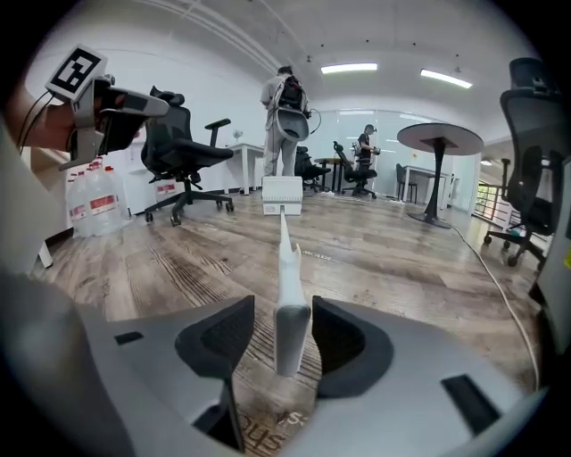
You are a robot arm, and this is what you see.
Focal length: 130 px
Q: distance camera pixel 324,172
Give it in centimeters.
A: 241.6 cm
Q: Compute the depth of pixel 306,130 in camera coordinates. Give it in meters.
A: 1.081 m
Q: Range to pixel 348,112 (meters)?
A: 2.753 m
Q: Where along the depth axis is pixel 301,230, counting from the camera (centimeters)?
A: 55.9 cm
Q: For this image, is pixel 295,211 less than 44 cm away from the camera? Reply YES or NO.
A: NO
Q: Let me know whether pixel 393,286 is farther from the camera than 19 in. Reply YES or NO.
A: NO
